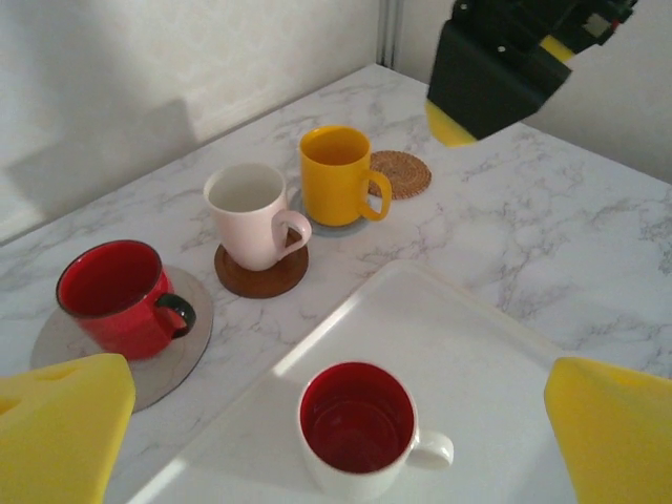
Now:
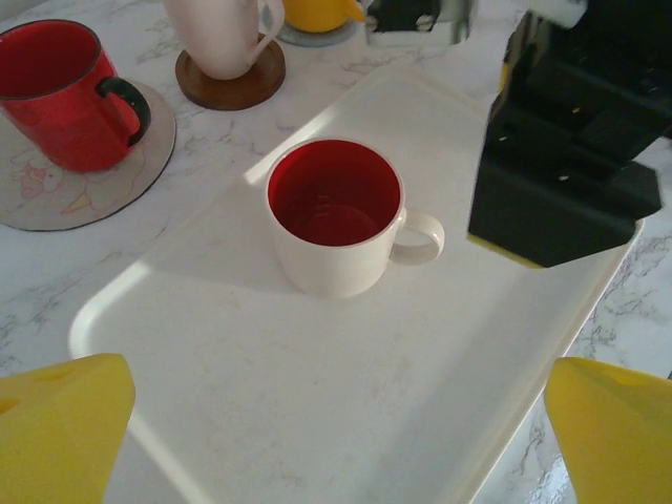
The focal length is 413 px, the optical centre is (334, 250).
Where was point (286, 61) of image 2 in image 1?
[309, 253]
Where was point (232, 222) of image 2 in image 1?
[261, 414]
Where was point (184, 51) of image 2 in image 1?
[222, 246]
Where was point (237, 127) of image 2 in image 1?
[266, 316]
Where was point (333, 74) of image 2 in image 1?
[349, 263]
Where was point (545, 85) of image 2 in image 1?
moved
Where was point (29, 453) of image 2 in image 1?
on the gripper
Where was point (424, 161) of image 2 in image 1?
[432, 352]
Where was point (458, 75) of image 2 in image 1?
[458, 264]
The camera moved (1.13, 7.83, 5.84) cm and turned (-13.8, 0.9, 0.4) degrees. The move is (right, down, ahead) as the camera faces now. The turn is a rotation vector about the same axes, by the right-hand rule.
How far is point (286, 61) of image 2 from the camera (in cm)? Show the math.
Match in image 1: (309, 253)
Lens distortion: small
With the camera's turn undone = (309, 253) rotated by (13.8, -0.9, -0.4) degrees = (301, 152)
Disparity in y = 152 − 61 = 91 px
Pixels from centre = 152 − 250 = -98 px
Depth = (focal length × move down − pixels from centre × move ahead) / disparity = (413 × 7.83 − (-98) × 5.84) / 91 = (3233.79 − (-572.32)) / 91 = 3806.11 / 91 = 41.8 cm
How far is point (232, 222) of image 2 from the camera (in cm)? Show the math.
Match in image 1: (261, 414)
Lens distortion: small
With the camera's turn undone = (261, 414) rotated by (13.8, -0.9, -0.4) degrees = (260, 308)
Disparity in y = 308 − 222 = 86 px
Pixels from centre = 308 − 250 = 58 px
Depth = (focal length × move down − pixels from centre × move ahead) / disparity = (413 × 7.83 − 58 × 5.84) / 86 = (3233.79 − 338.72) / 86 = 2895.07 / 86 = 33.7 cm
